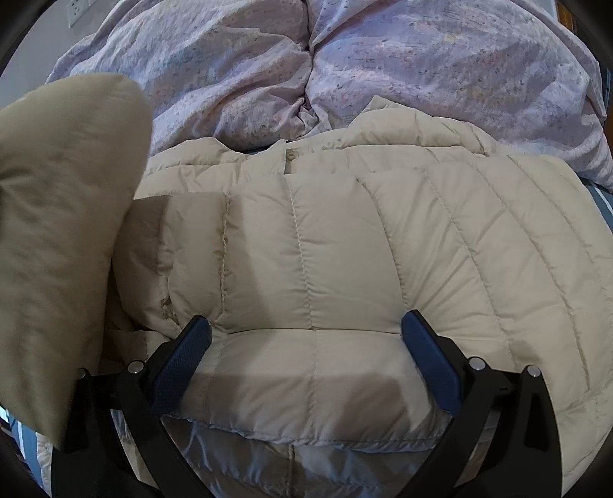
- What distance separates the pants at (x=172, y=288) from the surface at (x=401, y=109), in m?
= not in frame
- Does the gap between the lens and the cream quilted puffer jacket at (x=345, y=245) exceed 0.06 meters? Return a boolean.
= true
